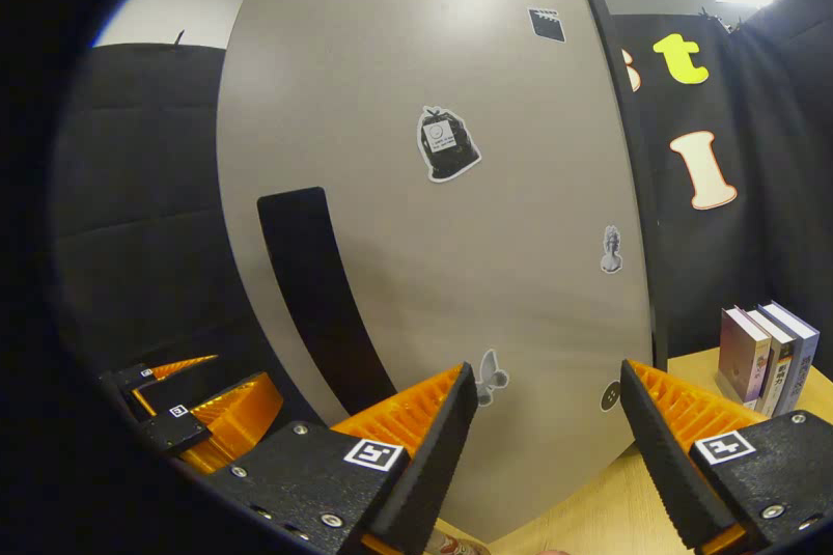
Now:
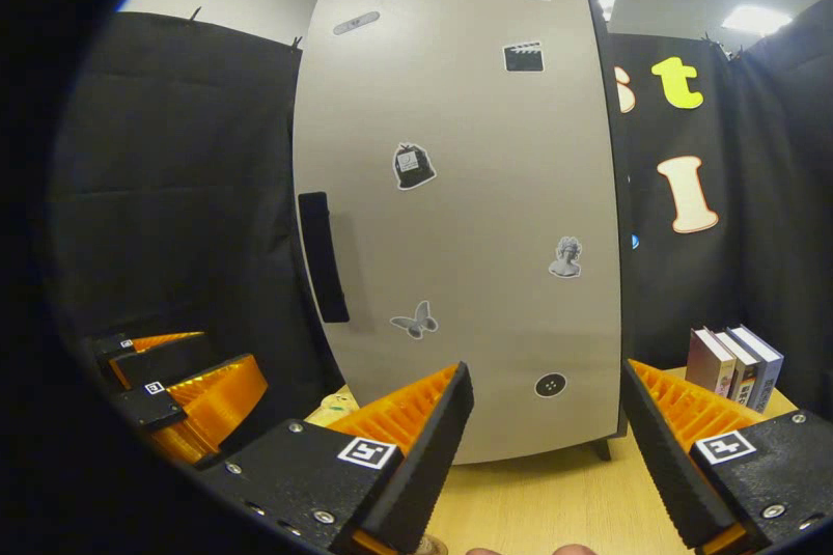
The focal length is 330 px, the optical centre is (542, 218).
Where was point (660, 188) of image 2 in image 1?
[675, 165]
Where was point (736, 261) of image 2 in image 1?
[759, 236]
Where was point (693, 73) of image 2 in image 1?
[695, 48]
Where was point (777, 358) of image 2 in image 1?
[813, 334]
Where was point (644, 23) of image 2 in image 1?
[640, 3]
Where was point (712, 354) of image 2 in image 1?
[745, 333]
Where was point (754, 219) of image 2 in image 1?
[773, 191]
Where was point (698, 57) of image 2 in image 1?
[698, 32]
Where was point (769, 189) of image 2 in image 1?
[785, 160]
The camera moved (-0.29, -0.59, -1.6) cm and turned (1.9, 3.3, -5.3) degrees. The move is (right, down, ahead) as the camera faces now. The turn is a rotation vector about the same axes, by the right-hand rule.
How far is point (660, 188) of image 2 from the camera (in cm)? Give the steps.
Same point in image 1: (675, 165)
Lens distortion: too large to triangulate
Depth by eye ≈ 104.6 cm
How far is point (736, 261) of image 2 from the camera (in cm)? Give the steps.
Same point in image 1: (759, 236)
Lens distortion: too large to triangulate
Depth by eye ≈ 97.6 cm
